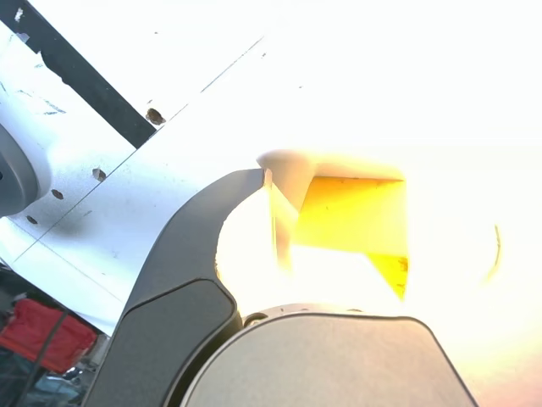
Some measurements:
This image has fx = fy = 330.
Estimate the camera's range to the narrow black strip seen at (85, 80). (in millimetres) About 146 mm.
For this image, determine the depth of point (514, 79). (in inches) About 3.8 in.
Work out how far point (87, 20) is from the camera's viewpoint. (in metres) About 0.127 m.
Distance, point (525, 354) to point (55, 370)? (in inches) About 67.1 in.
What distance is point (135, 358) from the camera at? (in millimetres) About 62 mm.
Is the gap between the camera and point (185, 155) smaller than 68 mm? No.
